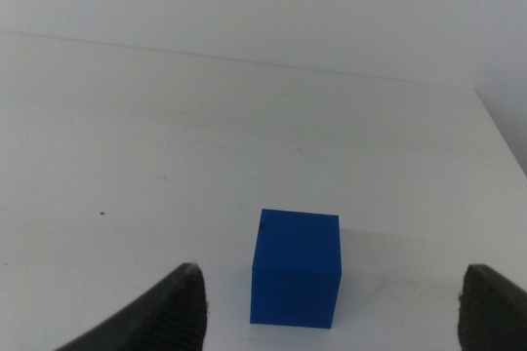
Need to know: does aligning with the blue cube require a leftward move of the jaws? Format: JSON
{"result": true}
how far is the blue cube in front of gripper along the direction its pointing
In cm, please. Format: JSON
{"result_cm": 10.5}
